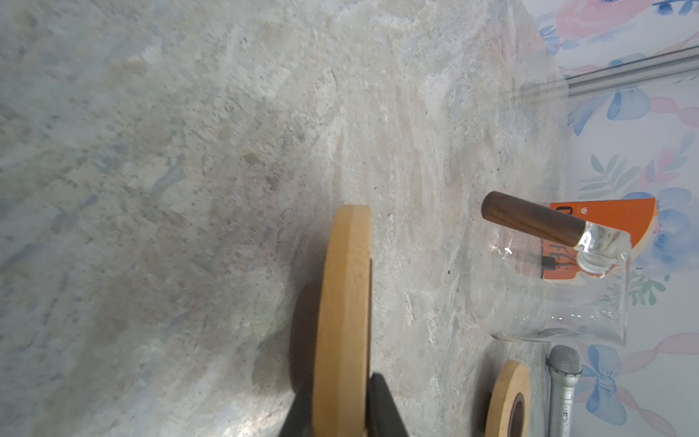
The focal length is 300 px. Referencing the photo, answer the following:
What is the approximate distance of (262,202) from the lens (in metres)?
0.129

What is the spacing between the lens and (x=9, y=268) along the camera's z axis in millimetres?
76

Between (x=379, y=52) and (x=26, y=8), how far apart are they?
15.5cm

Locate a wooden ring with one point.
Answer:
(343, 295)

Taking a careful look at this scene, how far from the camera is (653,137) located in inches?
23.47

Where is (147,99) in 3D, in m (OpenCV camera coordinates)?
(-0.066, -0.037, 0.097)

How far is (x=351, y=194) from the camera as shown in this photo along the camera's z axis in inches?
6.68

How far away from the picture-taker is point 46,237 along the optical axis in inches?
3.17

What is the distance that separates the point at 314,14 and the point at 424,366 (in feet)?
0.756

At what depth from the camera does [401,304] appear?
0.689 feet

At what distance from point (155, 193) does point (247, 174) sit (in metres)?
0.035

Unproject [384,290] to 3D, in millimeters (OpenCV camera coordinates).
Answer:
(22, 43, 195)

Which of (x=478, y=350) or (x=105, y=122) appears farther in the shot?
(x=478, y=350)

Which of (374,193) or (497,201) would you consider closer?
(374,193)

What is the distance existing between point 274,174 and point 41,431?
10.3 centimetres

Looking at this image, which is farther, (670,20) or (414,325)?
(670,20)

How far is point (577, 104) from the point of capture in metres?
0.673

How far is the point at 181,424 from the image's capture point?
108 mm
